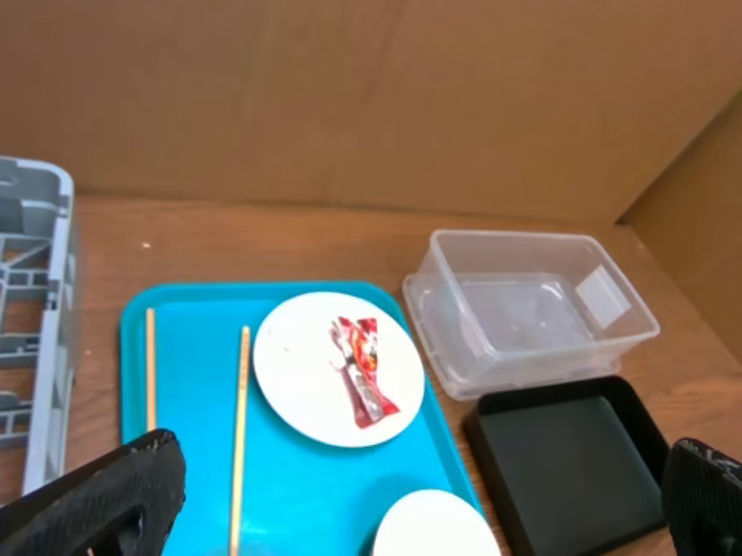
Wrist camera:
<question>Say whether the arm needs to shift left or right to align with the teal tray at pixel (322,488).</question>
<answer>Left.</answer>
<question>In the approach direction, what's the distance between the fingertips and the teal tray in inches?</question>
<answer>10.1 in.</answer>
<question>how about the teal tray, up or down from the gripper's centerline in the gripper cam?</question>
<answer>Down.</answer>
